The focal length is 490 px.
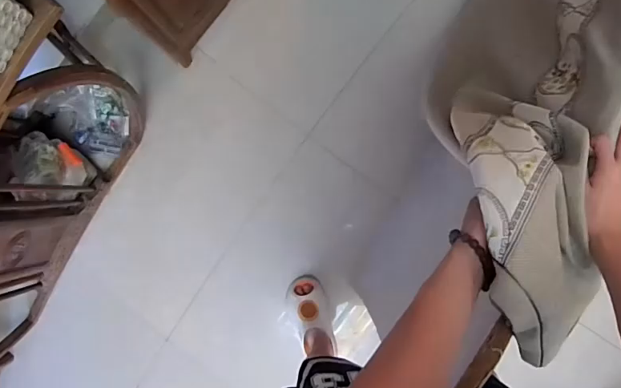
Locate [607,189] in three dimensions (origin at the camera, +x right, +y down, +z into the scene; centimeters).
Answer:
(33.7, 0.2, 49.1)

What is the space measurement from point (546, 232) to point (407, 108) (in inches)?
39.50

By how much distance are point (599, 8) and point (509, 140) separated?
0.33 m

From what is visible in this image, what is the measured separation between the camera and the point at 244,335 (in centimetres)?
143.9

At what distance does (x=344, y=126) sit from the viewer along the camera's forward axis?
145.2cm

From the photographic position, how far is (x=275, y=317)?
56.16 inches

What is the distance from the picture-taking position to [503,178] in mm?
513

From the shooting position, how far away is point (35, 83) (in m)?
0.80

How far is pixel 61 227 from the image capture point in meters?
1.33

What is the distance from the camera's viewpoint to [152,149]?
146.7 cm

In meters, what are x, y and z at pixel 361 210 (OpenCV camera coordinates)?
(0.146, 0.047, 1.423)

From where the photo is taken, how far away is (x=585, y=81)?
603 millimetres

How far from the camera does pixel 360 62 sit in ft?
4.75

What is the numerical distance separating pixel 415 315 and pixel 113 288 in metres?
1.30

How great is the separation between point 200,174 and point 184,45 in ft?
1.25

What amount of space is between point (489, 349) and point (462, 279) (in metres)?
0.12

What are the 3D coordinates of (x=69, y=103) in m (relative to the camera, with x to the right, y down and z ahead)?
(-0.689, -0.224, 1.256)
